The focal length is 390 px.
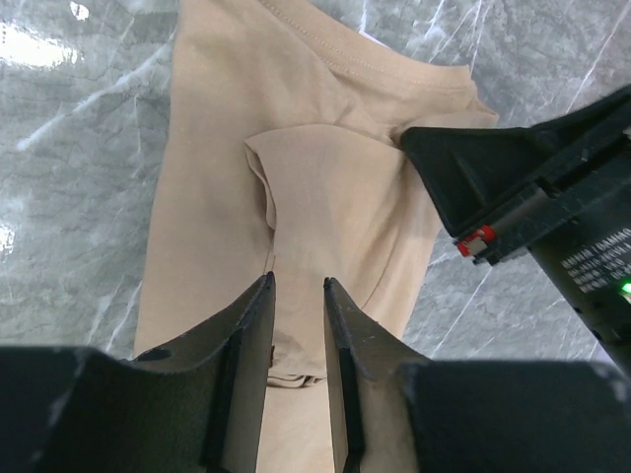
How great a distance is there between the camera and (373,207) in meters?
0.266

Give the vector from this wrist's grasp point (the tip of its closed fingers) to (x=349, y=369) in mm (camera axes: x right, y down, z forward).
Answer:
(12, 6, -81)

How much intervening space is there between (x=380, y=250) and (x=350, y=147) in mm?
81

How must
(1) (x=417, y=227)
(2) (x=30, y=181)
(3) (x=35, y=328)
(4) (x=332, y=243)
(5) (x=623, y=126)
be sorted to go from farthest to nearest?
(1) (x=417, y=227) > (4) (x=332, y=243) > (3) (x=35, y=328) > (2) (x=30, y=181) > (5) (x=623, y=126)

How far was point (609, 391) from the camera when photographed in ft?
0.104

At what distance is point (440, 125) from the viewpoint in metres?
0.279

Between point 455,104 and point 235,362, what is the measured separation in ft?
0.877

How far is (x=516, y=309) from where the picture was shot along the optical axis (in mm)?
446

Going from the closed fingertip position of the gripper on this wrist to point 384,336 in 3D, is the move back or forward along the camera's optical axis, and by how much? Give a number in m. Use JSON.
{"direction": "back", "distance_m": 0.060}

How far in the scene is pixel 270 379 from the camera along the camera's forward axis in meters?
0.270

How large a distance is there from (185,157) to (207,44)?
5.9 centimetres

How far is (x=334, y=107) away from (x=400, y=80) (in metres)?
0.057

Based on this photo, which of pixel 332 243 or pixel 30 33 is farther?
pixel 332 243

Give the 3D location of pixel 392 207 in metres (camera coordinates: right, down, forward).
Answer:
(0.056, -0.022, 0.275)

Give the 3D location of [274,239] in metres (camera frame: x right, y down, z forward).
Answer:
(-0.024, 0.001, 0.237)

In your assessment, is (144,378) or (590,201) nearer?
(144,378)

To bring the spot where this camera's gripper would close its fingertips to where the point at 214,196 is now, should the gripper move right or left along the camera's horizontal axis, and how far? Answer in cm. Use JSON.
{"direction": "left", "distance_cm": 5.2}

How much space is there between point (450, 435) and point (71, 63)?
0.209 metres

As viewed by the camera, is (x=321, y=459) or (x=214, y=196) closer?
(x=214, y=196)

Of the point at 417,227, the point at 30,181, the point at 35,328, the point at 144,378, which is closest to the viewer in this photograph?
the point at 144,378

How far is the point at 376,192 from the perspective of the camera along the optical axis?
0.263 m

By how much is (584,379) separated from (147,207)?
8.31 inches

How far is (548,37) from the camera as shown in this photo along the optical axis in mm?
328

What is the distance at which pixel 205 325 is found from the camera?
9.5 centimetres

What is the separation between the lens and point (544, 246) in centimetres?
18.3

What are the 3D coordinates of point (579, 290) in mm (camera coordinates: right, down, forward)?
(122, 23, 175)

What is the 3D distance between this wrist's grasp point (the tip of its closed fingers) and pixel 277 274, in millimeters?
104
